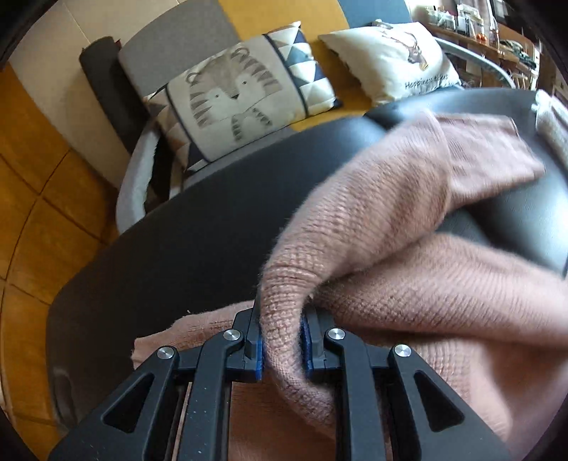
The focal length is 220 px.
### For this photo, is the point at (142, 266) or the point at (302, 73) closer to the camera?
the point at (142, 266)

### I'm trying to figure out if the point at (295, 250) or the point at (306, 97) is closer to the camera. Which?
the point at (295, 250)

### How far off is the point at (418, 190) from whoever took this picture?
9.4cm

